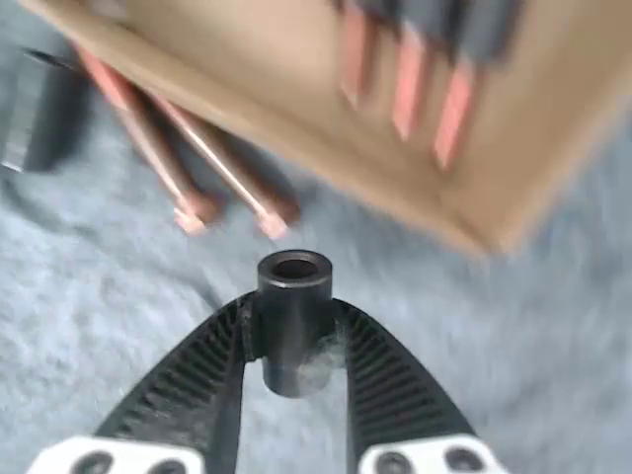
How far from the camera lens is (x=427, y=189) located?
0.163 meters

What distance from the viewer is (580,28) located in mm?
146

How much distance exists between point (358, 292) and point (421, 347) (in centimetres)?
3.3

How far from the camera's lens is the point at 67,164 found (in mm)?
157

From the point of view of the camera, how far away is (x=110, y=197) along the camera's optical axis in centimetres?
15.7

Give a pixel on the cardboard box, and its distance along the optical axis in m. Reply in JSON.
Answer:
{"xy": [247, 58], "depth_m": 0.153}

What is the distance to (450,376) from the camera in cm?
17.8

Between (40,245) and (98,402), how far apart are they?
67 millimetres

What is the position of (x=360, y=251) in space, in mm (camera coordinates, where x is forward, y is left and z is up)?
(165, -13, -5)

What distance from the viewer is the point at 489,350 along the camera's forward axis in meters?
0.175

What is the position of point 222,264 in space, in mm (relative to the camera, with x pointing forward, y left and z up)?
(164, 38, -10)

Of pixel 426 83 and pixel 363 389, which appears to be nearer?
pixel 363 389

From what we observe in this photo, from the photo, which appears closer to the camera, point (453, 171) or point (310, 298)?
point (310, 298)

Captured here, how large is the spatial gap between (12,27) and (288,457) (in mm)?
190

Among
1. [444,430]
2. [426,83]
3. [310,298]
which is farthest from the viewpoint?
[426,83]

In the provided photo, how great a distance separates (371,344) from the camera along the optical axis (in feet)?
0.351

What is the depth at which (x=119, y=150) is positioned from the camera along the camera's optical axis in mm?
154

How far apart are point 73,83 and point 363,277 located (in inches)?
4.82

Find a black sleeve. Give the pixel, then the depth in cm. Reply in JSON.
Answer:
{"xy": [294, 286], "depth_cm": 11.0}
